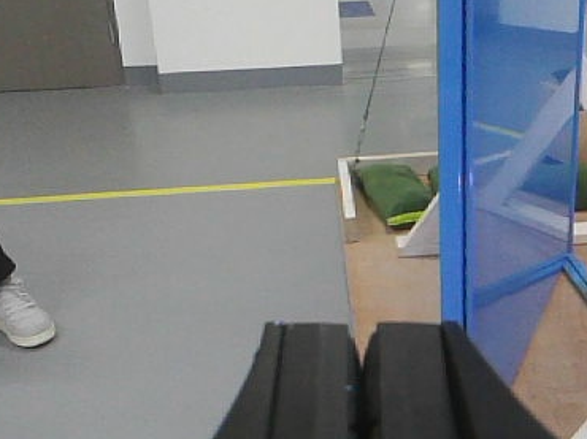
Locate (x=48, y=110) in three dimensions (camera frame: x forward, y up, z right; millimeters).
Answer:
(4186, 574, -1269)

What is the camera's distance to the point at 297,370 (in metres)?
0.103

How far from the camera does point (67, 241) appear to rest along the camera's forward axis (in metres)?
2.604

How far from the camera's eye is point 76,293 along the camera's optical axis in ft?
7.423

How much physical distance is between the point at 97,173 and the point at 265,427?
10.513 ft

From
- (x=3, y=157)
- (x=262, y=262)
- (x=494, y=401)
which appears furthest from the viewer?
(x=3, y=157)

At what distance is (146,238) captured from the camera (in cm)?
257.0

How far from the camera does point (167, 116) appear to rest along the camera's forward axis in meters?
3.883

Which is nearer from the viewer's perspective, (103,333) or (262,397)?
(262,397)

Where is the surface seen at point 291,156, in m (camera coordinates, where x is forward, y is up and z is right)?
(3.201, 0.259, -0.009)

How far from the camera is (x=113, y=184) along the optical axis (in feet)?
10.058

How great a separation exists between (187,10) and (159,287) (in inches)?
90.92

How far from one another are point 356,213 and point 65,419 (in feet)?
3.771

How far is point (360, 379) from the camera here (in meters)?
0.104

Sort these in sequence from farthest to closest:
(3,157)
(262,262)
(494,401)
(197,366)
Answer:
(3,157)
(262,262)
(197,366)
(494,401)

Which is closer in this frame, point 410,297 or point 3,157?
point 410,297

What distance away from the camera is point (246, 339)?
194.7 centimetres

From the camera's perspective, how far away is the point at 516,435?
8.7 cm

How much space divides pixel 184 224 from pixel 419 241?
0.841m

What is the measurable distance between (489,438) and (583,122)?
2.487m

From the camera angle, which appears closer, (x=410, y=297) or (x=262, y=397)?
(x=262, y=397)

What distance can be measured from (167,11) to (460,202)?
332.7 cm

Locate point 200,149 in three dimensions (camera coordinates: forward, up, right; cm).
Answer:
(336.0, 29.8, -39.2)
